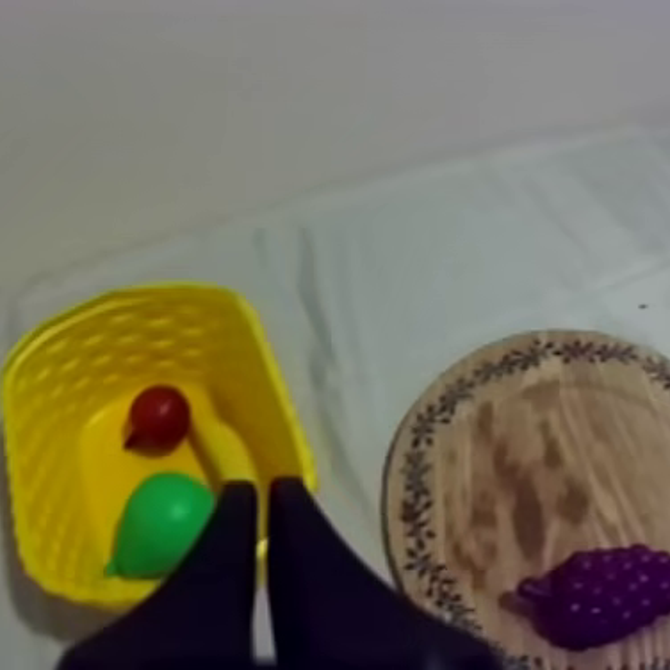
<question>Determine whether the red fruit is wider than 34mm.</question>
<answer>Yes</answer>
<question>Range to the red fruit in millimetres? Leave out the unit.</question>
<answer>528</answer>
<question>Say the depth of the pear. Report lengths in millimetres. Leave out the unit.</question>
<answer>448</answer>
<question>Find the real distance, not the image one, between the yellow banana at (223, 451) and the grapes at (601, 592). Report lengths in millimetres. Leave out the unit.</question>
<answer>302</answer>
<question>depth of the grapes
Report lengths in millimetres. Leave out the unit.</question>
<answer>403</answer>
